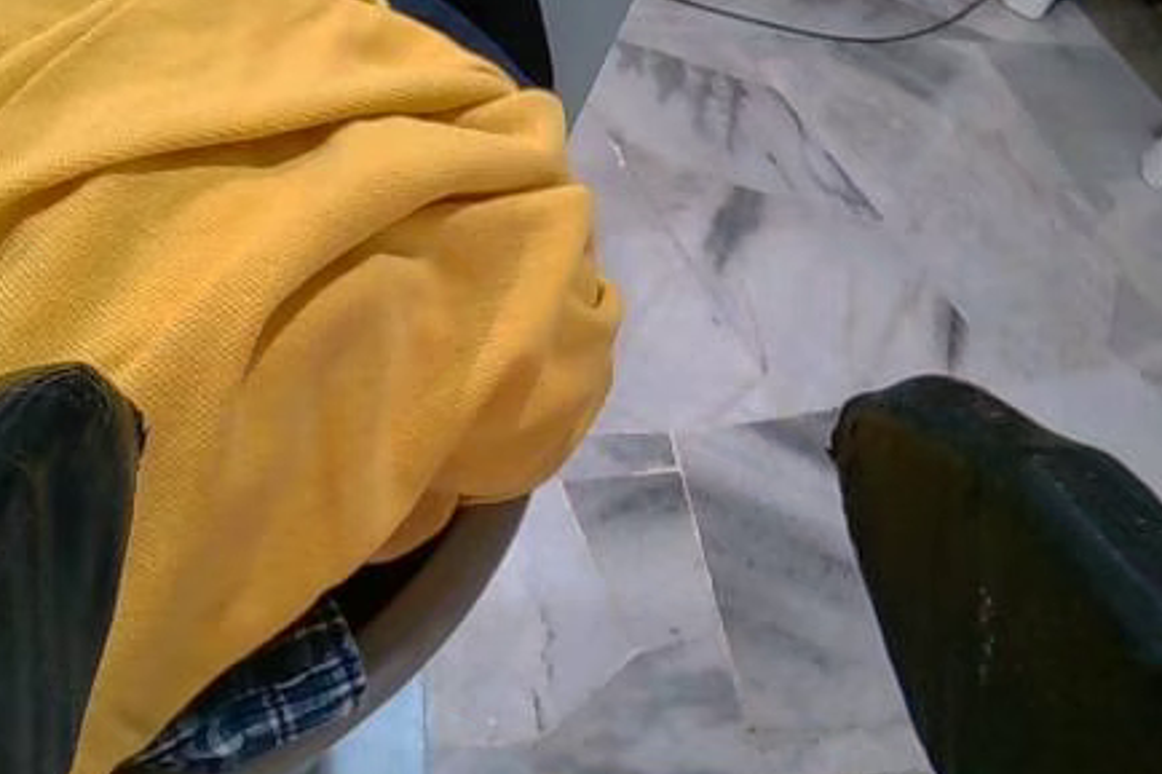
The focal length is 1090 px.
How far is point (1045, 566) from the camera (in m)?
0.071
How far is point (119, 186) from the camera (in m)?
0.198
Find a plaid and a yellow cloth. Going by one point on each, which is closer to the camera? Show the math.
Plaid: at (295, 686), depth ≈ 23.2 cm
Yellow cloth: at (140, 140), depth ≈ 20.0 cm
Compare the depths: 20.0 < 23.2
Closer: yellow cloth
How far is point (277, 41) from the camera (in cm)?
23.8
